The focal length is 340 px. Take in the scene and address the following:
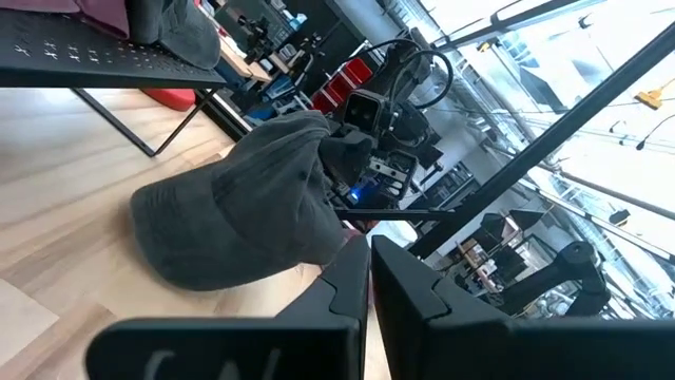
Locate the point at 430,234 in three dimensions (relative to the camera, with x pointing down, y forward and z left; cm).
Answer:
(9.8, 80.6, -21.4)

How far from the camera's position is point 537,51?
12.994ft

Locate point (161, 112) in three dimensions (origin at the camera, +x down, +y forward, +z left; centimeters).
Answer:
(-13.2, 55.5, 29.2)

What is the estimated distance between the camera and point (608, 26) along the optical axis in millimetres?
3190

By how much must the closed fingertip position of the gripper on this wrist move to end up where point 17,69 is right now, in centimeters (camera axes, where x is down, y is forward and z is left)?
(-7.3, 3.8, 15.0)

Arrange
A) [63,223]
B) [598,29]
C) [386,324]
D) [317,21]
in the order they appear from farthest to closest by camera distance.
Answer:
[317,21]
[598,29]
[63,223]
[386,324]

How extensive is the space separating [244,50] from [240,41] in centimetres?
7.9

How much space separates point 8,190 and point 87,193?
59 millimetres

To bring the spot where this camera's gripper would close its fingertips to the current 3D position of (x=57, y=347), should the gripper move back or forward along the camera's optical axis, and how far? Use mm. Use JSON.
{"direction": "forward", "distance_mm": 98}

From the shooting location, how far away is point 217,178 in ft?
1.022

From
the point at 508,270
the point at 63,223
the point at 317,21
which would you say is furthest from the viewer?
the point at 508,270

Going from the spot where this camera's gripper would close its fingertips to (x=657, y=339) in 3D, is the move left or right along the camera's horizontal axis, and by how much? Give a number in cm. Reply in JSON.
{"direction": "right", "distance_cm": 2.2}

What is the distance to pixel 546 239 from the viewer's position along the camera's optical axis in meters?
5.079

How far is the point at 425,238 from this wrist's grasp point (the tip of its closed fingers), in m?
0.731

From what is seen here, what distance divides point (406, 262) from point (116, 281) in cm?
27.7

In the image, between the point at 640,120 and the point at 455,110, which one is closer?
the point at 640,120

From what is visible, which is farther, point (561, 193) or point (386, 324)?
point (561, 193)

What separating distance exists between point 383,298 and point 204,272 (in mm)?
273

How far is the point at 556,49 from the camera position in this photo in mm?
3741

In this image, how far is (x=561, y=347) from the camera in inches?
1.34

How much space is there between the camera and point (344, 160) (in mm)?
387

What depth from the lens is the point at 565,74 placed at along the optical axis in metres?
3.784

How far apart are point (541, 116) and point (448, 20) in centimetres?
173.0

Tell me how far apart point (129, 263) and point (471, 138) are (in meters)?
5.222

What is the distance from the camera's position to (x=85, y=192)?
31.3cm

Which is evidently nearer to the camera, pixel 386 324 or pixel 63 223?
pixel 386 324

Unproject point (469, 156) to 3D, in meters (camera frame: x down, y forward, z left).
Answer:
(-0.536, 4.997, -1.900)
